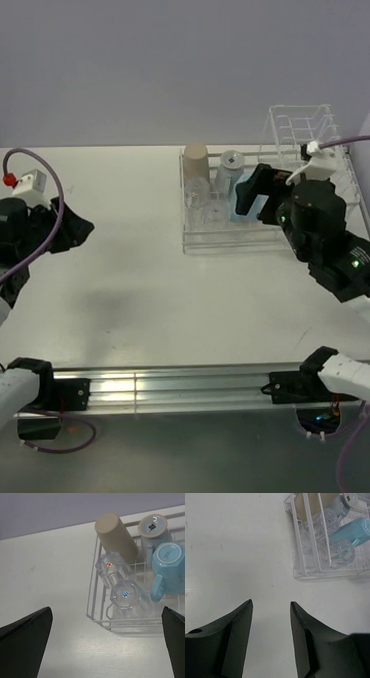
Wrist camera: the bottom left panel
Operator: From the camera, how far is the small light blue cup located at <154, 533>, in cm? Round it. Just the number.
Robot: 43
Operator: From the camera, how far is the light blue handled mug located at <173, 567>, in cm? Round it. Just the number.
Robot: 36
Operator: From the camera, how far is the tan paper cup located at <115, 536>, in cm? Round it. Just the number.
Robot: 44
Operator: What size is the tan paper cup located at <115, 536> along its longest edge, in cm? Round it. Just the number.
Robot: 14
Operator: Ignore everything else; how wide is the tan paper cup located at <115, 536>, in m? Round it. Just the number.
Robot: 0.07
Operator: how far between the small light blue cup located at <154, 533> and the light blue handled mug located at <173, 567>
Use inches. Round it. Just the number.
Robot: 4
